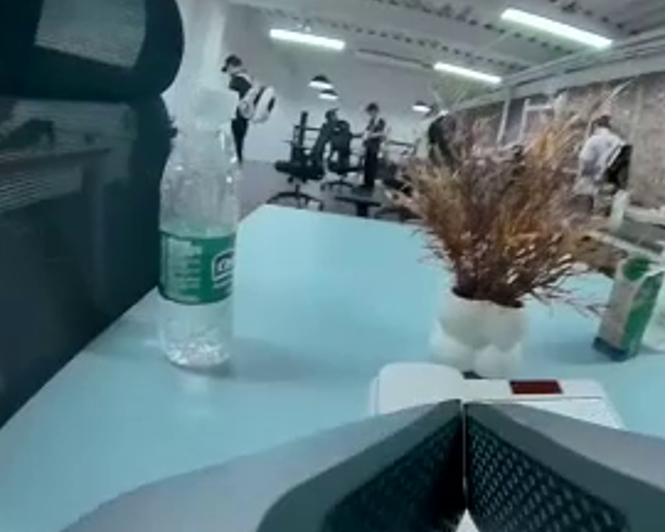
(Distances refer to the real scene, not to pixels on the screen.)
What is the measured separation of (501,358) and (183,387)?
0.271 meters

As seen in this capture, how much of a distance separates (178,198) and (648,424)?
439 mm

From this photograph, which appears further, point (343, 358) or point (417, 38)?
point (417, 38)

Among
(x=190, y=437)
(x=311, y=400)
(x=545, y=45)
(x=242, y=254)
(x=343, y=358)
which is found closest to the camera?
(x=190, y=437)

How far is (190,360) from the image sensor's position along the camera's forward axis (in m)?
0.331

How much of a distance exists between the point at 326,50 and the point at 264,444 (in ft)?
16.550

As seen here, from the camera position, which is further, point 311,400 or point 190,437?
point 311,400

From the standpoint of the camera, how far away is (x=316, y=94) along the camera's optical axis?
468.5 cm

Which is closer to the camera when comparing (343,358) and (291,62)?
(343,358)

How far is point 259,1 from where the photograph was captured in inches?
156.63

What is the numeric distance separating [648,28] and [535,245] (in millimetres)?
4569

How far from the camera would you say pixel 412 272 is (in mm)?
611

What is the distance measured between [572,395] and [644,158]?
13.892 feet

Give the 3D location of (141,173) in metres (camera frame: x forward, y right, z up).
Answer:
(0.427, -0.220, 0.097)

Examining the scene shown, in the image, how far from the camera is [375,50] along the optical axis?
4.359 meters

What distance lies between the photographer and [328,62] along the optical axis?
4492 millimetres

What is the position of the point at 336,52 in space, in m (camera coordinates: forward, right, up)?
(4.433, -0.092, 2.689)

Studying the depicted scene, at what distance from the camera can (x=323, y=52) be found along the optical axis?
14.597 feet

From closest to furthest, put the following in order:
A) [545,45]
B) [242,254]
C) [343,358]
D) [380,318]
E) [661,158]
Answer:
[343,358] → [380,318] → [242,254] → [661,158] → [545,45]

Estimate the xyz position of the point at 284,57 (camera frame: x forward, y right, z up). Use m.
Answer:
(4.533, -0.747, 2.608)

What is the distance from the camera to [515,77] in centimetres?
385.4

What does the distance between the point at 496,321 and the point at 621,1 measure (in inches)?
160.06

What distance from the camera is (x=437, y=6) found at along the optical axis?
3.806 m
